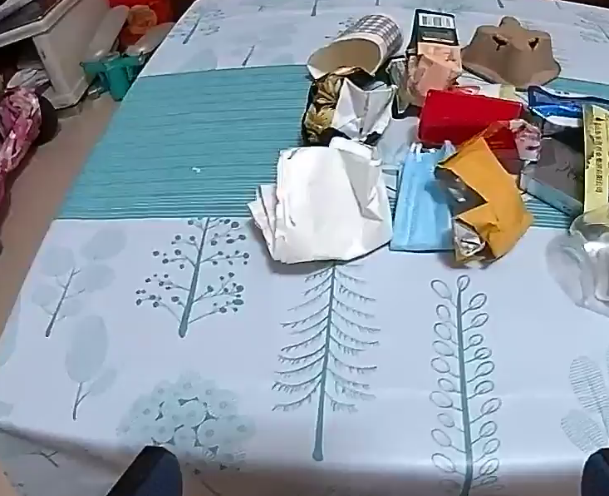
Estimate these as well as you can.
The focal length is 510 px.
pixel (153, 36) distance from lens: 1.84 m
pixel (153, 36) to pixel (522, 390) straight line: 1.95 m
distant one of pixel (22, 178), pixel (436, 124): pixel (22, 178)
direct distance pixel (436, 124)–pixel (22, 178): 1.63 m
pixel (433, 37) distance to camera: 0.47 m
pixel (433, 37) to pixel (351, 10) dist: 0.22 m
